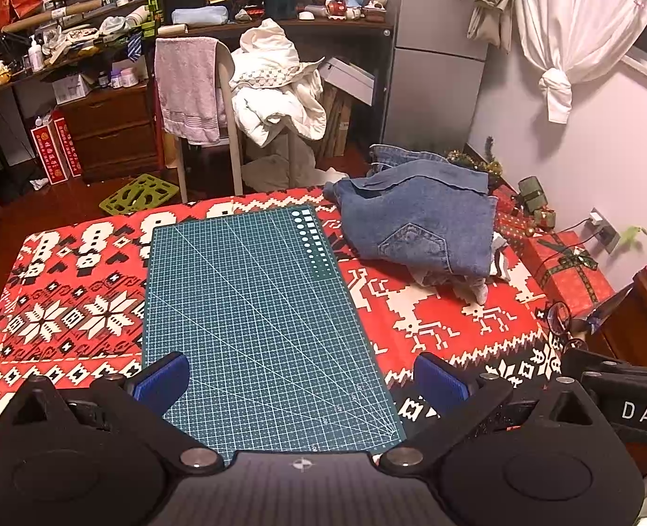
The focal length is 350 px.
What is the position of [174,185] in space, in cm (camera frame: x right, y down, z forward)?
(-66.5, -35.3, 144.8)

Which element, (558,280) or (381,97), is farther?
(381,97)

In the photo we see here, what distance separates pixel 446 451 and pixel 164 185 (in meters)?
1.631

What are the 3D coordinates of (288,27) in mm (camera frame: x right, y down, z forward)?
(-131, -975, 1209)

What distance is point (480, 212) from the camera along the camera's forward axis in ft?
1.560

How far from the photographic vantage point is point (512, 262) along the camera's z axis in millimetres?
579

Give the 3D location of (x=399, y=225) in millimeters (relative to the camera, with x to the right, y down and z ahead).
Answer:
(111, -55, 498)

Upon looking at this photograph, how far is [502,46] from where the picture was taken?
1.204 m

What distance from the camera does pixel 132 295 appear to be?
1.588 ft

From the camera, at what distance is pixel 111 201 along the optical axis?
1.379 metres

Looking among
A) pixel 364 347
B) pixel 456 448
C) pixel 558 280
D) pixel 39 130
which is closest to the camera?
pixel 456 448

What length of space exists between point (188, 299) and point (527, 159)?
1.604 meters

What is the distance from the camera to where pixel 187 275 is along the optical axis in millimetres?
519

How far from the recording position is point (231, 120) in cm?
101.1

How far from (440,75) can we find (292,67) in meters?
0.777

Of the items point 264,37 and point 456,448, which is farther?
point 264,37

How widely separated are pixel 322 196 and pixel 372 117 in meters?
1.188

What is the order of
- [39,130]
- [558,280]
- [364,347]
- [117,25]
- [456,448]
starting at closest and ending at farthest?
[456,448] → [364,347] → [558,280] → [117,25] → [39,130]

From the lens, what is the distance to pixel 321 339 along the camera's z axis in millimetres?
454

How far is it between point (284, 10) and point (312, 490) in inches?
62.77

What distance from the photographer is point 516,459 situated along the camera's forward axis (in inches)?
2.10

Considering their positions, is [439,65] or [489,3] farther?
[439,65]

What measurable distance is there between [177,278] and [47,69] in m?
1.563
